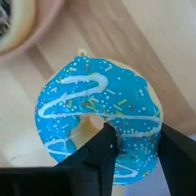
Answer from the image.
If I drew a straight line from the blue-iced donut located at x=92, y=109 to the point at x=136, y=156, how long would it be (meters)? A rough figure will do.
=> Approximately 0.04 meters
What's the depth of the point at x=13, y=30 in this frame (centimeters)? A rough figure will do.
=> Approximately 15 centimeters
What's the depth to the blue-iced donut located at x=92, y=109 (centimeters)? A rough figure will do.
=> Approximately 9 centimeters
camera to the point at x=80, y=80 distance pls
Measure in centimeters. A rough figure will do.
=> Approximately 9 centimeters
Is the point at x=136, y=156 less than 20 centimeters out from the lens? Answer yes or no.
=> Yes
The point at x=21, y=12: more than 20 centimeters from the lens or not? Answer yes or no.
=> No
